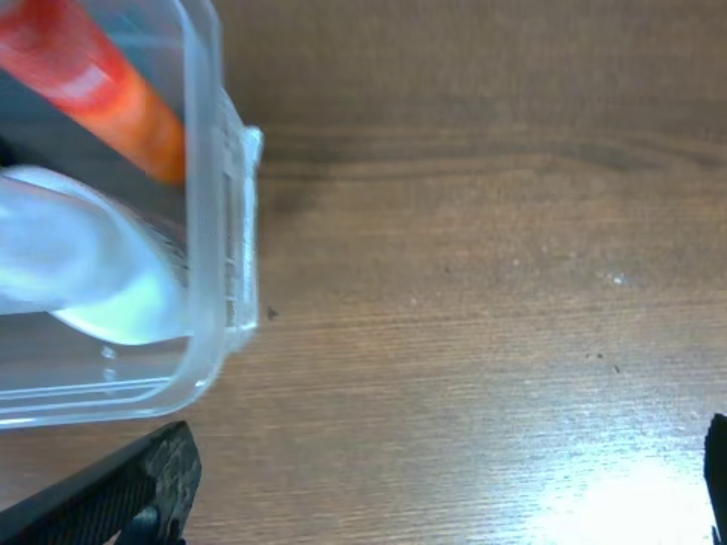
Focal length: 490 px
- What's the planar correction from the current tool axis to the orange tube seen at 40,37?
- left: 10.1 centimetres / up: 7.4 centimetres
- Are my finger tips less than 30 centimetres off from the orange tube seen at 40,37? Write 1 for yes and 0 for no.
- 1
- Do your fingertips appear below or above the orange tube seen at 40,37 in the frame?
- below
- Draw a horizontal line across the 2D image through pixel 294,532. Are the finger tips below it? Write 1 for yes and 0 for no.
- 0
